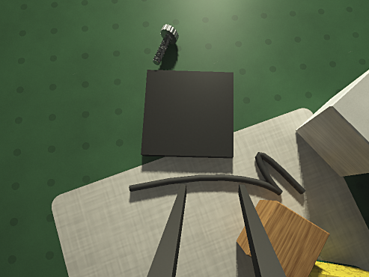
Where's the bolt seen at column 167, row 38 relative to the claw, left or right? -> left
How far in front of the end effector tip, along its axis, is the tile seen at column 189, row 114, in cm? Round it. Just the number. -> 10
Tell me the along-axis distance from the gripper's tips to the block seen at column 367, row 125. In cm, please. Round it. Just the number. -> 4
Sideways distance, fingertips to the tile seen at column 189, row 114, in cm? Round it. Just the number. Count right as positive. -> -2
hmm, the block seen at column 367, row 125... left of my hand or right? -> right
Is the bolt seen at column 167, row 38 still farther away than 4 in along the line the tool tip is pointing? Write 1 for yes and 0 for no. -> 1
